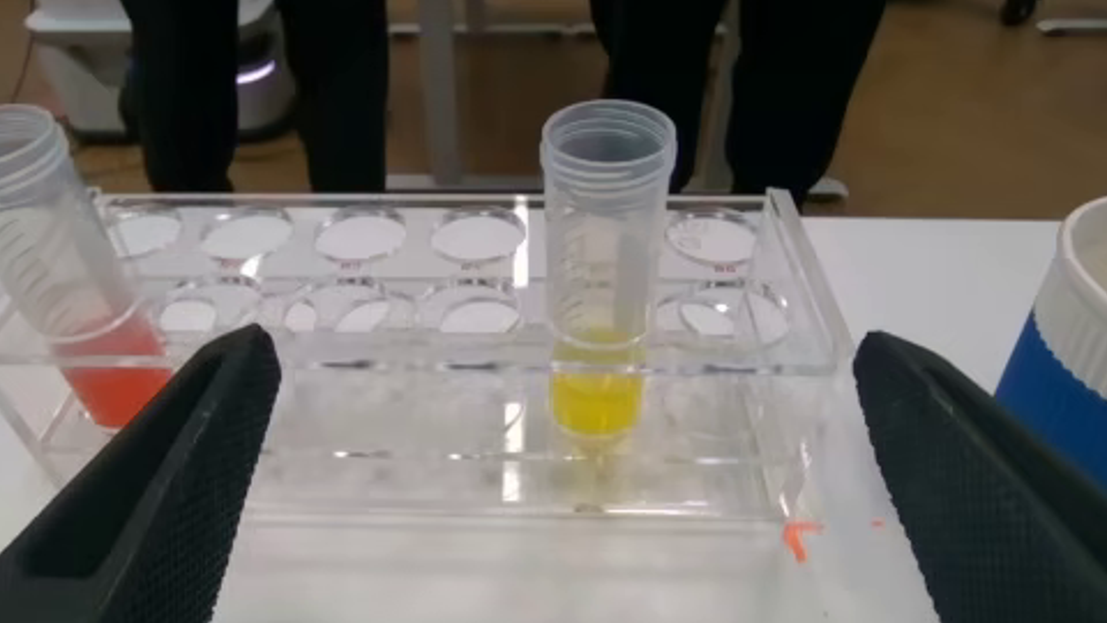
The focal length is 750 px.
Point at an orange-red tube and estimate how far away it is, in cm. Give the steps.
Pixel: (42, 238)
Opposite edges: (6, 291), (103, 224)
Size in pixels = √((103 − 6)² + (291 − 224)²) = 118 px
Real size ≈ 3.0 cm
Distance from the camera = focal length × real size / size in pixels = 750 × 3.0 / 118 = 19.1 cm
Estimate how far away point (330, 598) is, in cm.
22.4
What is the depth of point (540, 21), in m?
2.475
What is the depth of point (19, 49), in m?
2.415
